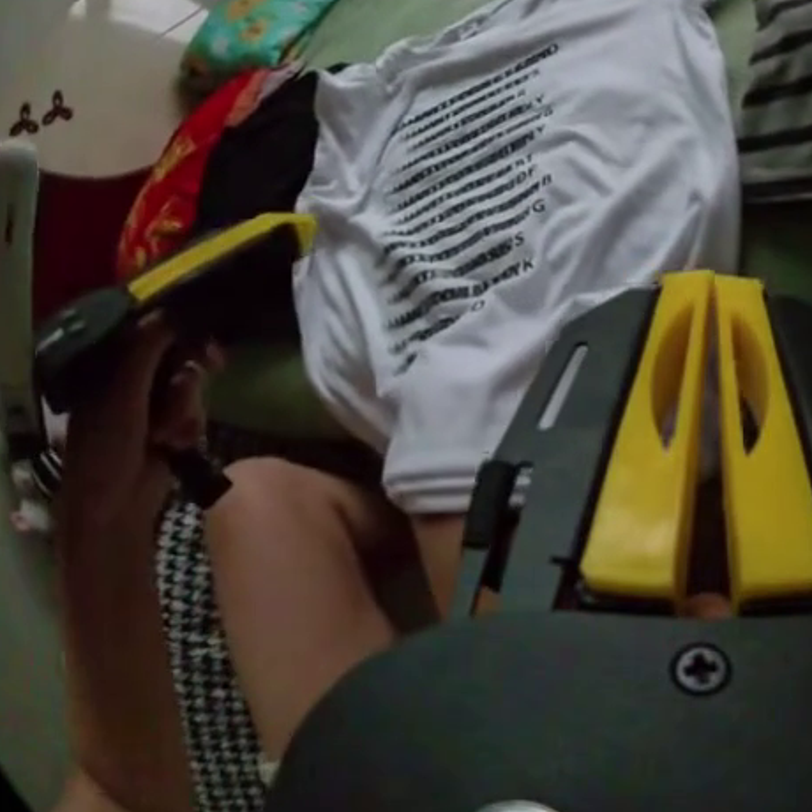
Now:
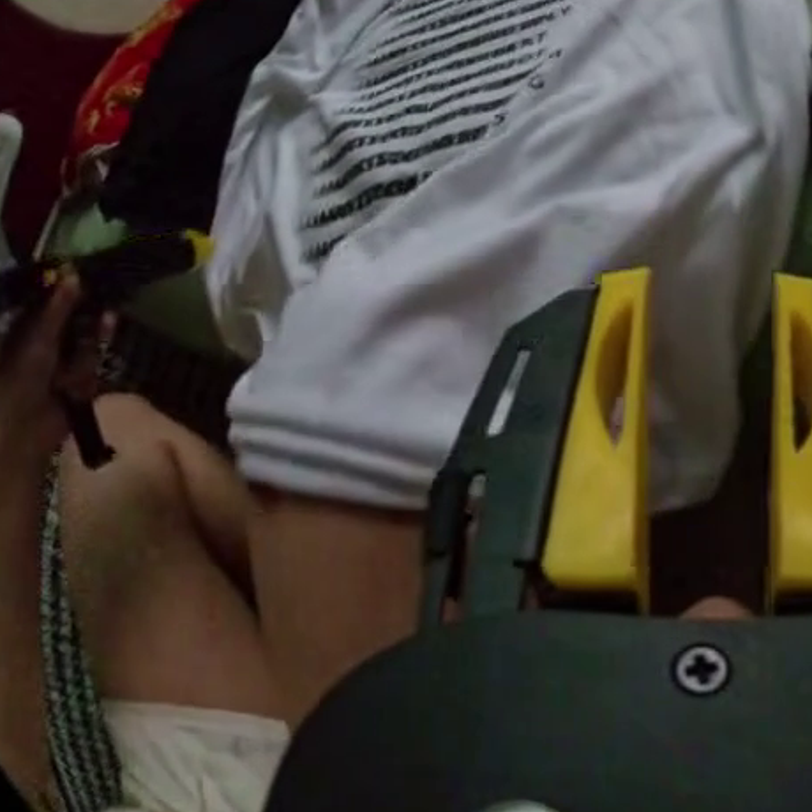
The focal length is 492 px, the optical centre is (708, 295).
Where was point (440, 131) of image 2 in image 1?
[474, 250]
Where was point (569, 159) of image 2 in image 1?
[582, 265]
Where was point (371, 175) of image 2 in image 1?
[428, 285]
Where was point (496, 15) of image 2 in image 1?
[489, 137]
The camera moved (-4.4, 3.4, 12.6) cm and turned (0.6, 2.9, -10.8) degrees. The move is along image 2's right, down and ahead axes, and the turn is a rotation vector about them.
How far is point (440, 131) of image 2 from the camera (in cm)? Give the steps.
Match in image 1: (474, 250)
Lens distortion: too large to triangulate
Depth by eye ≈ 31.7 cm
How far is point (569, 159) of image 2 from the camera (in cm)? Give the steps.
Match in image 1: (582, 265)
Lens distortion: small
With the camera's turn undone = (582, 265) rotated by (-0.6, -2.9, 10.8) degrees = (563, 244)
Shift in y = 244 − 159 = 85 px
Pixels from centre = 244 − 295 = -51 px
Depth = (focal length × move down − pixels from centre × move ahead) ÷ shift = (492 × 3.4 − (-51) × 12.6) ÷ 85 = (1672.8 − (-642.6)) ÷ 85 = 2315.4 ÷ 85 = 27.2 cm
